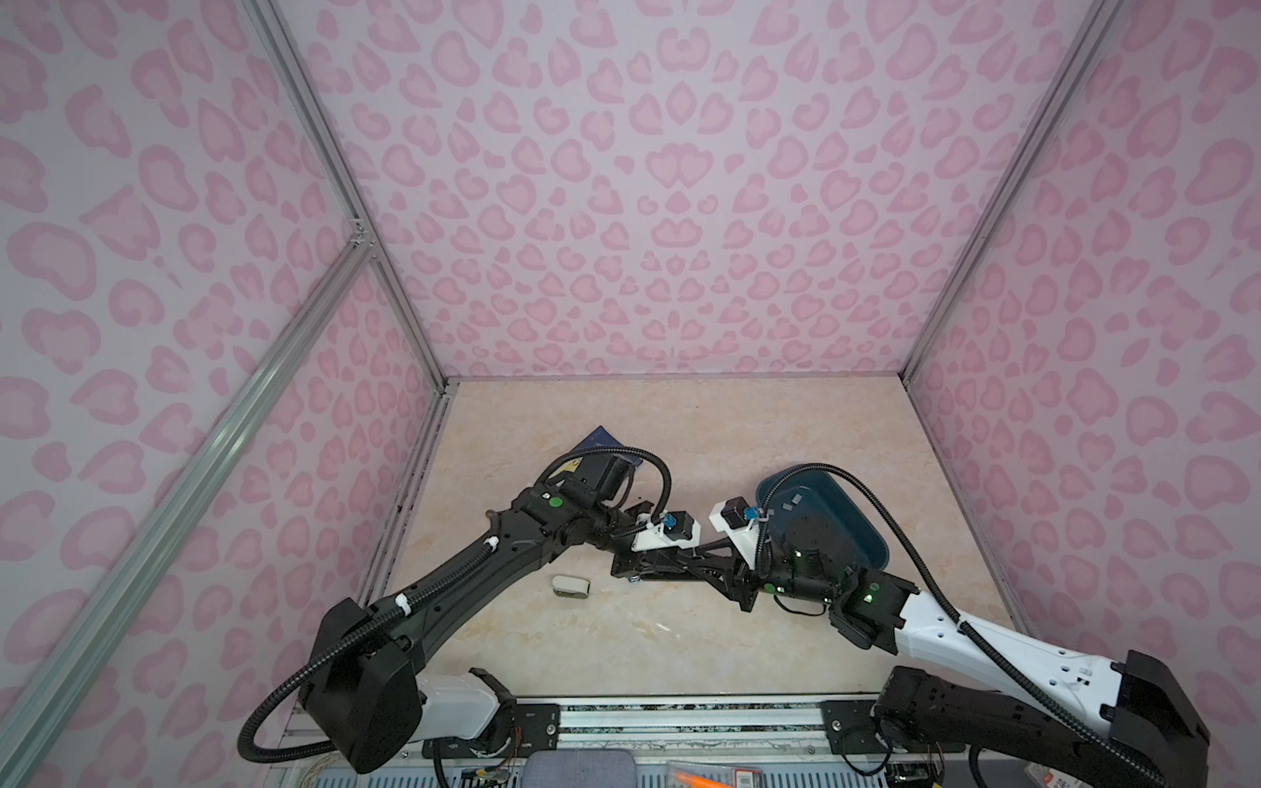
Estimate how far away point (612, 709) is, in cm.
77.8
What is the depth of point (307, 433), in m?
0.819
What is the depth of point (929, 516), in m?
0.985
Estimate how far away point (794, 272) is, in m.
1.053
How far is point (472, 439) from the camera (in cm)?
112.8
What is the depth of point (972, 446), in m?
1.045
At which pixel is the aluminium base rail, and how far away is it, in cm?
(784, 737), 74.7 cm
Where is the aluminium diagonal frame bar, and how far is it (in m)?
(344, 268), 0.868 m
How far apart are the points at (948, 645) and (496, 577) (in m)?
0.472
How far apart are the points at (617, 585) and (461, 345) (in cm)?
69.0
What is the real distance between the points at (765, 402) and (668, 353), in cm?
26.6
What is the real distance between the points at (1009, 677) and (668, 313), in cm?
87.6
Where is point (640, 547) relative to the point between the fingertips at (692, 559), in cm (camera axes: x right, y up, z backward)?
-7.6, 3.5, 6.9
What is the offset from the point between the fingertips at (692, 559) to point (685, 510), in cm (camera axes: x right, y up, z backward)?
-1.8, 9.2, 10.5
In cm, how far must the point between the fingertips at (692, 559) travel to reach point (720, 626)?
20.0
